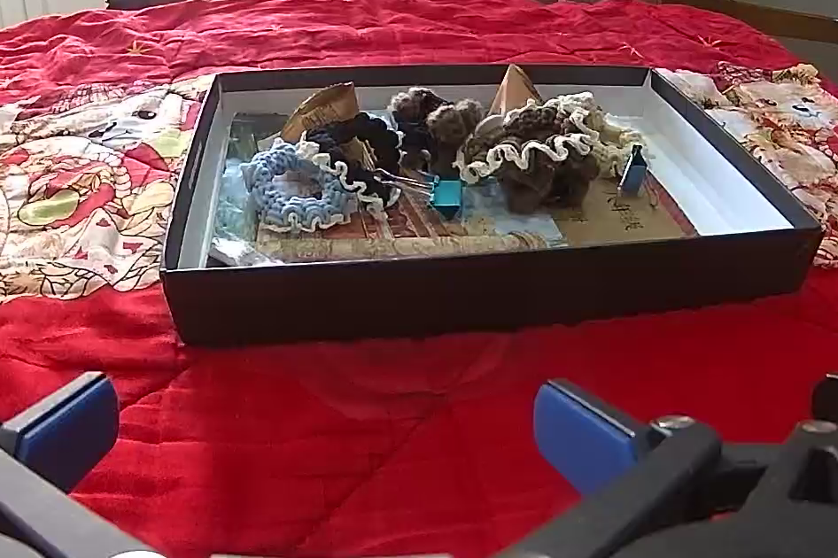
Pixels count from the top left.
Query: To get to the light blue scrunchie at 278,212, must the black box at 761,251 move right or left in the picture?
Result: left
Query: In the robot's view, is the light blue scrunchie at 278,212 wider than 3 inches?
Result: no
